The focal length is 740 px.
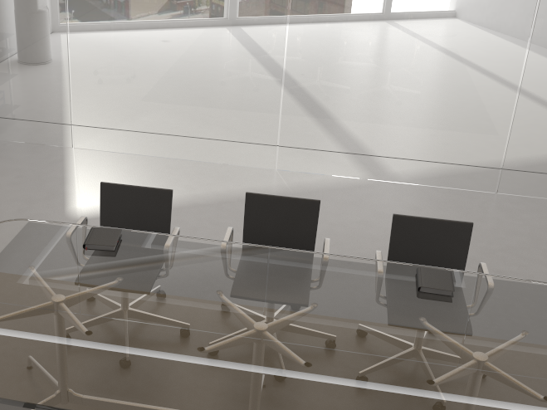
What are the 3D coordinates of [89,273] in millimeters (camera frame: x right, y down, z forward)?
(-861, 321, 3394)

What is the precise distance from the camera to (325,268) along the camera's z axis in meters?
3.61

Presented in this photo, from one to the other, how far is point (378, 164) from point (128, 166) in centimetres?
216

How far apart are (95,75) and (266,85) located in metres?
1.51

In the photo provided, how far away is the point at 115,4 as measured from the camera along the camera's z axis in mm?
6042

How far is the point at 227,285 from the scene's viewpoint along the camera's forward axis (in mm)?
3393

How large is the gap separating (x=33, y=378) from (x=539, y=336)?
209 cm

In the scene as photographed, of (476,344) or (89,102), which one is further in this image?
(89,102)

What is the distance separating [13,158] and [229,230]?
10.3 ft

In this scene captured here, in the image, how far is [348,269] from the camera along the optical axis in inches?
142

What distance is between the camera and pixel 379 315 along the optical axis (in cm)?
328

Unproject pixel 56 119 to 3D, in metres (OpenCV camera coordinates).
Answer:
(-1.96, -0.78, 6.54)

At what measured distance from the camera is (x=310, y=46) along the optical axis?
6028 mm

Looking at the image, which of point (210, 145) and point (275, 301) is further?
point (210, 145)

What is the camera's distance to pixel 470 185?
6.40 meters

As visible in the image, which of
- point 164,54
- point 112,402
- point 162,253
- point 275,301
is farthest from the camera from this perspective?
point 164,54

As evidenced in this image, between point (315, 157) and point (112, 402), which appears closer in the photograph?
point (112, 402)

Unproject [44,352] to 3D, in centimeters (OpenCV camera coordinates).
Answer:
(-90, 58, 285)

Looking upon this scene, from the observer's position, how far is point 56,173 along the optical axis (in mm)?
6125

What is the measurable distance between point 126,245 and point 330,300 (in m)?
1.06

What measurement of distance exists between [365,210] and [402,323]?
8.93 feet

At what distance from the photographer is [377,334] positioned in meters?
3.14

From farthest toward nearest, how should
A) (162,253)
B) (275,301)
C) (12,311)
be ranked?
(162,253), (275,301), (12,311)
